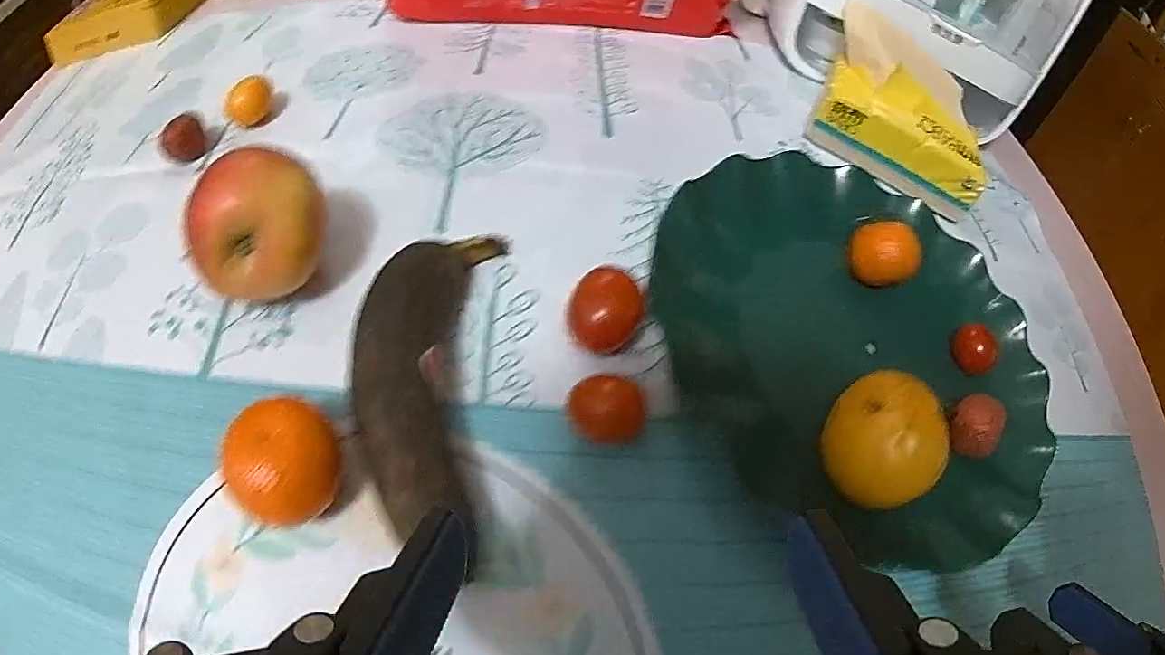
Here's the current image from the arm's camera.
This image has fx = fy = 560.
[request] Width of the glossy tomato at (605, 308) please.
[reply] Roughly 3.0cm.
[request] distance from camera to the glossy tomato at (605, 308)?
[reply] Looks like 21.8cm.
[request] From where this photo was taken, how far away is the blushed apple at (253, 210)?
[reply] Somewhere near 17.7cm.
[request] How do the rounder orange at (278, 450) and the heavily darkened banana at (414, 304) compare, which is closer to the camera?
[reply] That's the rounder orange.
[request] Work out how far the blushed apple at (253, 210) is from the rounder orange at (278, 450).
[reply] Best guess: 9.8cm.
